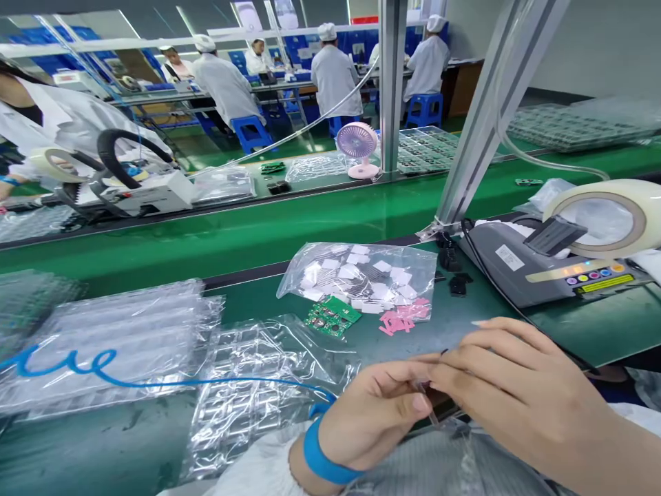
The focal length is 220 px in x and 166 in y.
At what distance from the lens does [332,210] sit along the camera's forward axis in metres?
0.875

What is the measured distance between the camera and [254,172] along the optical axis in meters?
0.884

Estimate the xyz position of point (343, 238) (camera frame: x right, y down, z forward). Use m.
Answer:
(0.079, -0.071, 1.198)

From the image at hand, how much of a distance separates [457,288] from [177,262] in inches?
27.72

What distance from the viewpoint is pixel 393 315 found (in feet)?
1.178

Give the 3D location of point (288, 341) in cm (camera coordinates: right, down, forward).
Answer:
(-6.7, 20.6, 37.9)

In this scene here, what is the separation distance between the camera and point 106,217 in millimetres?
783

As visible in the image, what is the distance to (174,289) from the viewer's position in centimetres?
44.5

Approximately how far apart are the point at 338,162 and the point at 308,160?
0.465 feet

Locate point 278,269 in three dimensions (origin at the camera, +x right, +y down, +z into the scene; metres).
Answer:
(-0.116, 0.068, 0.540)

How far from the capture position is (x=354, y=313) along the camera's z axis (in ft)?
1.223

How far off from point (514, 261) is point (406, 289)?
185mm

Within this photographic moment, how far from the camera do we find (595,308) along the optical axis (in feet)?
0.980

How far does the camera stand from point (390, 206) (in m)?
0.801

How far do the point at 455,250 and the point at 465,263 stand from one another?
0.137 feet

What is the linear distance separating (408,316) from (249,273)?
364mm

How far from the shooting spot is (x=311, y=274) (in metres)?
0.438
